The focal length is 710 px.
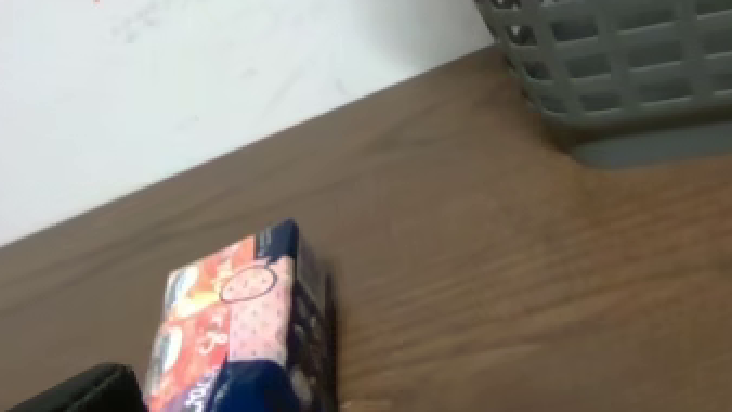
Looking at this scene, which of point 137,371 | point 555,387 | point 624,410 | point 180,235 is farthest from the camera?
point 180,235

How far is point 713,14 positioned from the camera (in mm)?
297

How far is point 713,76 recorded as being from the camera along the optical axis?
0.322 m

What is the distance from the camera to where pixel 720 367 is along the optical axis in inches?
10.46

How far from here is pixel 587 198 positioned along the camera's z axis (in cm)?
38.3

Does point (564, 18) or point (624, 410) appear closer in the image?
point (624, 410)

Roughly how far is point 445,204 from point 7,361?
1.044 feet

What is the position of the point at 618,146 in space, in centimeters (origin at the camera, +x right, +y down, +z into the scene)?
(14.3, -3.3, 38.2)

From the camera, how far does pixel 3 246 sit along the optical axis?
2.306 ft

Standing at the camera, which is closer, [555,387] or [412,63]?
[555,387]

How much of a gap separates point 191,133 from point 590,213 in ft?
1.283

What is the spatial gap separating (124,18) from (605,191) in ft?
1.345

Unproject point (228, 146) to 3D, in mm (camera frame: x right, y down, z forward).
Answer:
(-119, -54, 652)

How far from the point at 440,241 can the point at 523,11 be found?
14.4cm

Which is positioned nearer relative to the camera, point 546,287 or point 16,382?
point 546,287

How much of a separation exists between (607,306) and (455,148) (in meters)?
0.200

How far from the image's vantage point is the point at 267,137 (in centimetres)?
64.6

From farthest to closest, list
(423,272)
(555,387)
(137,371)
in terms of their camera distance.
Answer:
(137,371), (423,272), (555,387)

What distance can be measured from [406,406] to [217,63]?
38.0 cm

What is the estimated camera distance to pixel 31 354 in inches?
20.43

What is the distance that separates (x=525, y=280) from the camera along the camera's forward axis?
0.355 metres

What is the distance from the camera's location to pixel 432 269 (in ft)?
1.303

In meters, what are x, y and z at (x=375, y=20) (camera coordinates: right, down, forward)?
(0.009, -0.156, 0.591)
